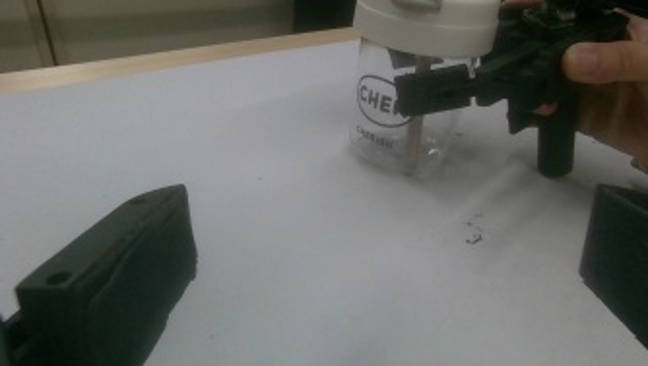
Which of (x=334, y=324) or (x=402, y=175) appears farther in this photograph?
(x=402, y=175)

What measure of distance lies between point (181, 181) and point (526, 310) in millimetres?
197

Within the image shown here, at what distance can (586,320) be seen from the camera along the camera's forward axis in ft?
0.63

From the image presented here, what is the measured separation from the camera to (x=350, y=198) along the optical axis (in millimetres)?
253

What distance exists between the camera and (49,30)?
1.27 metres

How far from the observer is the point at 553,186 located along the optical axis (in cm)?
28.4

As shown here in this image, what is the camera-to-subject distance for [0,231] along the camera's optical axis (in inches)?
8.08

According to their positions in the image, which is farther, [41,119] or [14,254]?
[41,119]

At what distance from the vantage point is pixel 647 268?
74 millimetres

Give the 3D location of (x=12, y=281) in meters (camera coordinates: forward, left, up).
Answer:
(0.182, 0.131, -0.042)

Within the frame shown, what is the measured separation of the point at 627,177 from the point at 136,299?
1.156 ft

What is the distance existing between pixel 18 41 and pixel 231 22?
0.76 m

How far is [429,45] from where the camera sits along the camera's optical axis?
214 mm

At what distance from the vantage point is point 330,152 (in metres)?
0.29

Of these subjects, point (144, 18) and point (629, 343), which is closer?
point (629, 343)

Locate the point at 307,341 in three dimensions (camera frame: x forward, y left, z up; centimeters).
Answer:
(17.0, 0.6, -6.4)

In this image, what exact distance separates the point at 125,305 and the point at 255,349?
10.8 cm

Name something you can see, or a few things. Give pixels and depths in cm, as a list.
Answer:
- jar (404, 122): 24.7 cm
